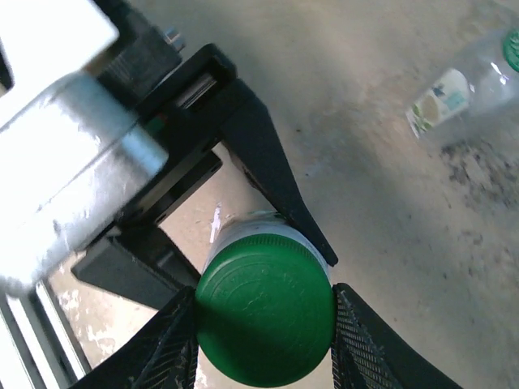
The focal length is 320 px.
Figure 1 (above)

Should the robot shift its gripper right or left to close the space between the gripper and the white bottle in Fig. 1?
right
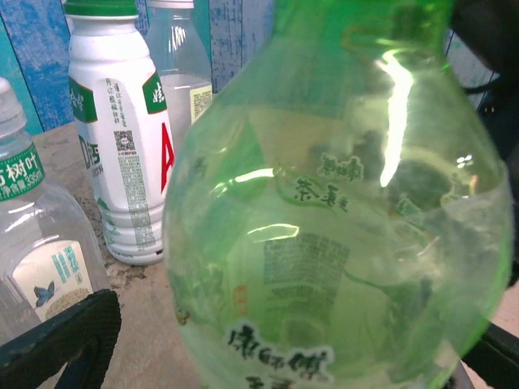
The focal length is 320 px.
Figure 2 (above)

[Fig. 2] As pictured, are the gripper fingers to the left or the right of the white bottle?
right
